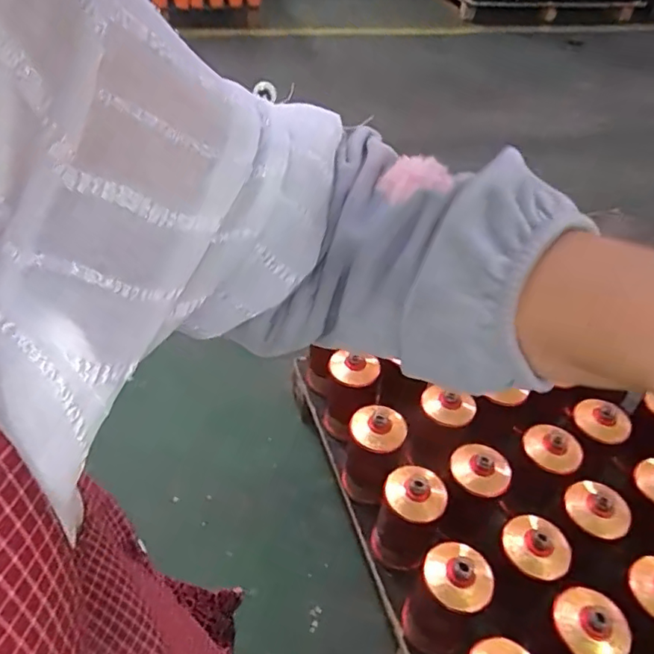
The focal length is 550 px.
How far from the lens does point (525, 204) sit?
0.685 feet

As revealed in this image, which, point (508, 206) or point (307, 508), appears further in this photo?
point (307, 508)

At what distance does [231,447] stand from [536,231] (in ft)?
3.180

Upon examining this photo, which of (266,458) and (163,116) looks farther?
(266,458)

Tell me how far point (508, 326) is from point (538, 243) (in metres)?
0.034

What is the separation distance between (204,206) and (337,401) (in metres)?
0.899

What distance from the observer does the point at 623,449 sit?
0.978m

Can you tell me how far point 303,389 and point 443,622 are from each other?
500 millimetres

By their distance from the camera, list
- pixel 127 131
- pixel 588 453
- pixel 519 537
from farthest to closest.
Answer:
1. pixel 588 453
2. pixel 519 537
3. pixel 127 131

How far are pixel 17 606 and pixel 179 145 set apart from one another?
14.7cm

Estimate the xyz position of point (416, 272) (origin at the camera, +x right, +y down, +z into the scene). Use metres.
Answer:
(0.036, -0.022, 0.219)

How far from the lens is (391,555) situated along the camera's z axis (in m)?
0.851

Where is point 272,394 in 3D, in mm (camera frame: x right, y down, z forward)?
(-114, 142, 1152)

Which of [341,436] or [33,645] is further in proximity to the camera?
[341,436]

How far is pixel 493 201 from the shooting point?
0.668ft

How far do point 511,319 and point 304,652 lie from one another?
84.5cm

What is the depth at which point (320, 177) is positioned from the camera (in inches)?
9.55

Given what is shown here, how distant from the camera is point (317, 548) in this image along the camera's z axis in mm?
992

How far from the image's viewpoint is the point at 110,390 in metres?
0.179

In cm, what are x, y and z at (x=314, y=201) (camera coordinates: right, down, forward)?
(-0.5, -5.5, 24.0)

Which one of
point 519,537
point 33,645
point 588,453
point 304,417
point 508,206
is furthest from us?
point 304,417

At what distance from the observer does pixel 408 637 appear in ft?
2.552

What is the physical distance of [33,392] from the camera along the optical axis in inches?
6.17
